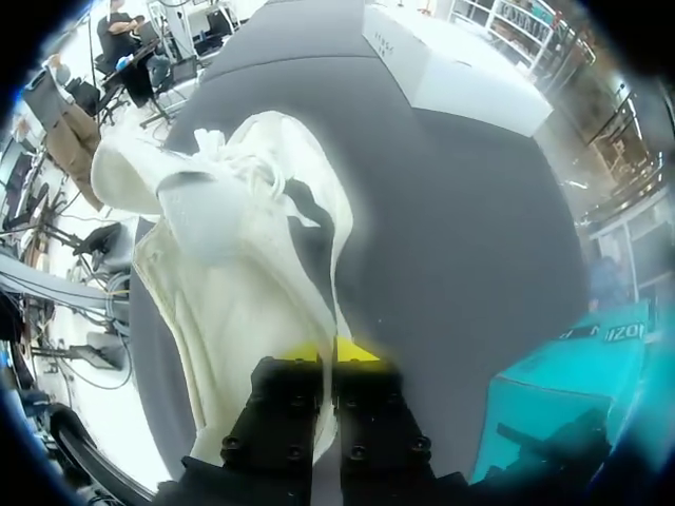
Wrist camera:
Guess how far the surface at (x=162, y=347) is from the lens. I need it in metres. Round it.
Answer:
0.17 m
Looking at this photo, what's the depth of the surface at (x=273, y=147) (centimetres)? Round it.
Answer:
18 cm
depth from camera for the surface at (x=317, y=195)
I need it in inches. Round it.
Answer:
7 in
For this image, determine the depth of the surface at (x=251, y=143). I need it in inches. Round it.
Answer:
7 in
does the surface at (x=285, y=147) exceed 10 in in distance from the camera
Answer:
no
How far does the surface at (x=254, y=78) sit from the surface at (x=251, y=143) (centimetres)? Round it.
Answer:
24 cm
